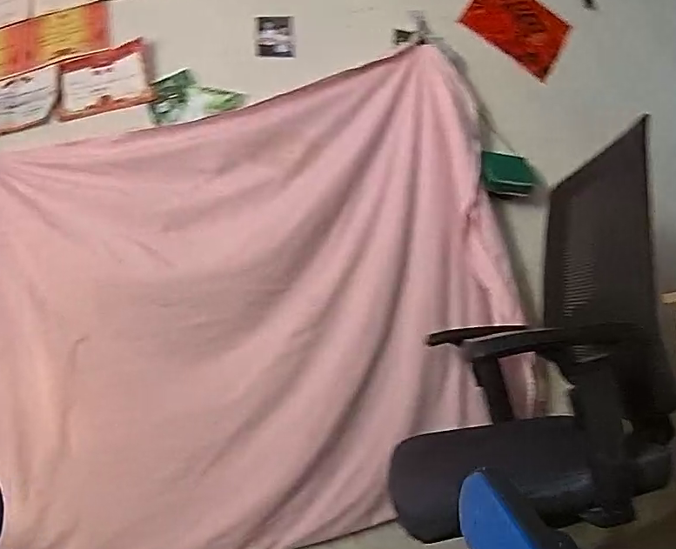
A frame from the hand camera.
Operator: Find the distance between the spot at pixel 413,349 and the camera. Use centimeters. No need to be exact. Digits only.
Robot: 122
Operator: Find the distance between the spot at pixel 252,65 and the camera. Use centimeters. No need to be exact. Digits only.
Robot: 134
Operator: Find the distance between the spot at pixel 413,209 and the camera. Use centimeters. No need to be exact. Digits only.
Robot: 128
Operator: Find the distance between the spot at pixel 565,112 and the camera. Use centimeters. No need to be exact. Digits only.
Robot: 146
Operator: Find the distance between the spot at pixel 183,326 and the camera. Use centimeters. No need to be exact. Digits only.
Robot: 117
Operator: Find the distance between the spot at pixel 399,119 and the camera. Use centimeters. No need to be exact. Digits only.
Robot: 133
